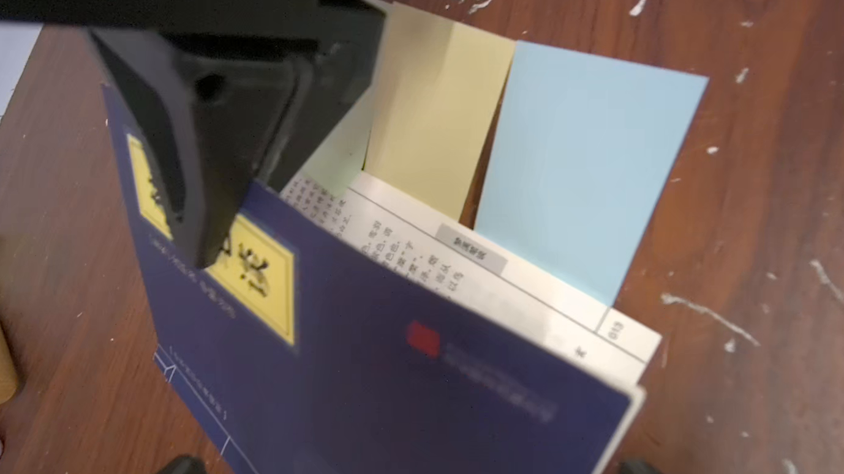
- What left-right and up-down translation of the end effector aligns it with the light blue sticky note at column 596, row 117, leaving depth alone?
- Right by 68mm / up by 54mm.
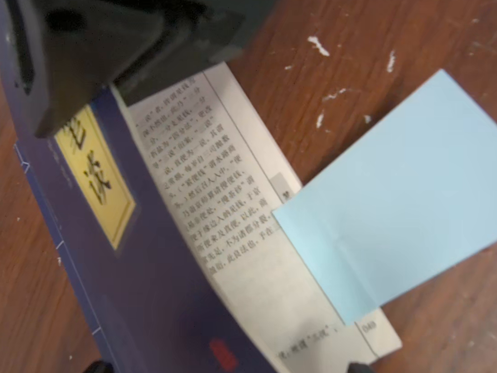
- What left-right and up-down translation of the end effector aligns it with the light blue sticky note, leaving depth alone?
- Right by 80mm / up by 36mm.
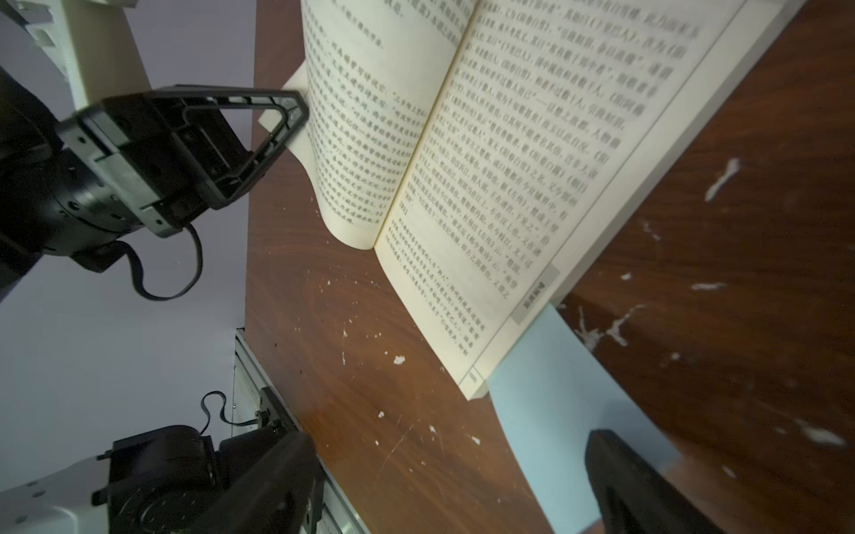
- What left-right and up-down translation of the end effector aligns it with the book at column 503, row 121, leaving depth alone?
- Right by 33mm / up by 83mm.
